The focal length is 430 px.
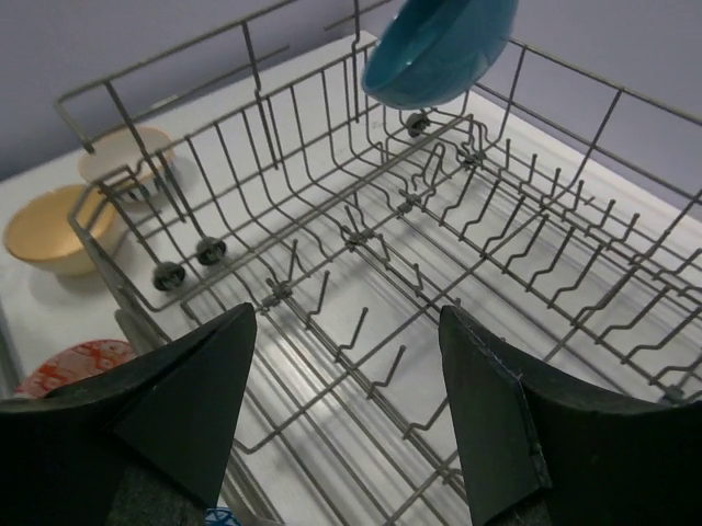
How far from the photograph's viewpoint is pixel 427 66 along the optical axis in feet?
0.768

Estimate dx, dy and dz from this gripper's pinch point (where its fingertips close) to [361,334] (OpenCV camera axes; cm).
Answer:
(0.7, 5.3, 26.9)

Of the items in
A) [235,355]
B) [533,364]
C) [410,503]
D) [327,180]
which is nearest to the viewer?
[533,364]

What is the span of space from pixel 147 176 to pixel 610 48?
22.30 inches

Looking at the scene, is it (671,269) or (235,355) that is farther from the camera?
(671,269)

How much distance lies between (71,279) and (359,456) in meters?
0.378

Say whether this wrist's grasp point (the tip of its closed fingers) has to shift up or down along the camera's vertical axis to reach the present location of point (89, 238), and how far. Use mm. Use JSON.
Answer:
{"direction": "up", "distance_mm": 35}

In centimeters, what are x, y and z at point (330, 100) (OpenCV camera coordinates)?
(-4.5, -25.3, 67.9)

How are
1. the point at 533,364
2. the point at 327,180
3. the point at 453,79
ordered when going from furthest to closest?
1. the point at 327,180
2. the point at 453,79
3. the point at 533,364

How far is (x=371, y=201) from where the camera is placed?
0.530m

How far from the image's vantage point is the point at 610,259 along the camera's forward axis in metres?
0.447

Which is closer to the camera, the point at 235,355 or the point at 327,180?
the point at 235,355

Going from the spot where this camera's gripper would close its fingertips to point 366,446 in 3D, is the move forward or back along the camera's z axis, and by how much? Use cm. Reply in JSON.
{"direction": "forward", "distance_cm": 20.3}

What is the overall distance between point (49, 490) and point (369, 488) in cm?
31.7

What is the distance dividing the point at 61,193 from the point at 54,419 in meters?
0.557

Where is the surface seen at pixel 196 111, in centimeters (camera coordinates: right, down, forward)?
(-25.6, -23.6, 67.6)

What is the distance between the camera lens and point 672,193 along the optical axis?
51.7 centimetres

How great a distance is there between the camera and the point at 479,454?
0.095 m

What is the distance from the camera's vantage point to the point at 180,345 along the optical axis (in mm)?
103

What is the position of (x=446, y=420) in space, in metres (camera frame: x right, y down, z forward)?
(0.074, 0.135, 0.362)

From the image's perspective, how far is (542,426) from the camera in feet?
0.203

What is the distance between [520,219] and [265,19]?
0.563 m

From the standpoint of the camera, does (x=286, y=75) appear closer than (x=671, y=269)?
No

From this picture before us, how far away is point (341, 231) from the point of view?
0.493m

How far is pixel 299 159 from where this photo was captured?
1.959 ft

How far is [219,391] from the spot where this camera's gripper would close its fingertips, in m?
0.051
